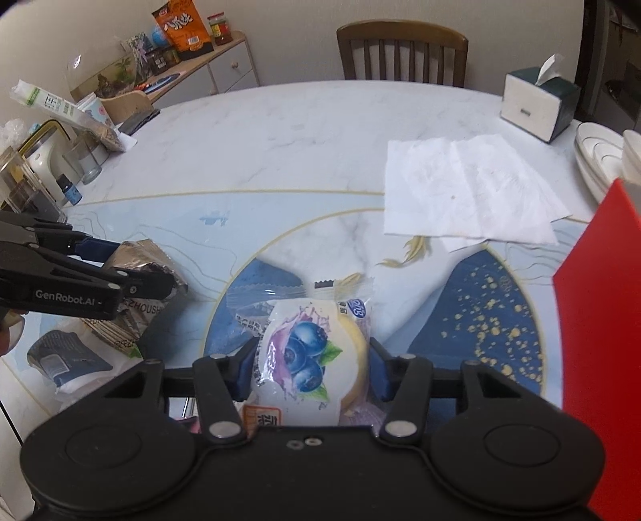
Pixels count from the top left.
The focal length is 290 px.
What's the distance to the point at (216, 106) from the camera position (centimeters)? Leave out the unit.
47.2
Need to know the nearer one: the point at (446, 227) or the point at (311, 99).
point at (446, 227)
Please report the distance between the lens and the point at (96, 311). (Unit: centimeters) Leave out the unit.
12.4
